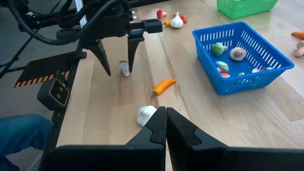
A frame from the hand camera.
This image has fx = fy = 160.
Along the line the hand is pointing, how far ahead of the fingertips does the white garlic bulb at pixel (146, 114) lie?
It's 11.7 cm.
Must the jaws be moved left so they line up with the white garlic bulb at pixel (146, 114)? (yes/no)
Yes.
